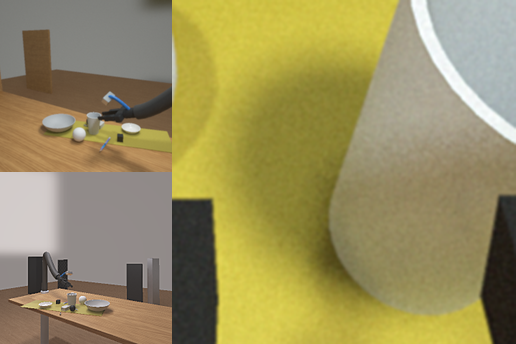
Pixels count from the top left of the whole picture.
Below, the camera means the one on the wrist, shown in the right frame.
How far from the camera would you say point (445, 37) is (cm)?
approximately 24.9 centimeters
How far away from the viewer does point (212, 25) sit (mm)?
approximately 300 millimeters
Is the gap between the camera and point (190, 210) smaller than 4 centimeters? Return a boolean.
false
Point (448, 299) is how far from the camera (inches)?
approximately 10.1 inches
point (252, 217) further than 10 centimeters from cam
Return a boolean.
true
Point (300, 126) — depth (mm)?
approximately 290 millimeters
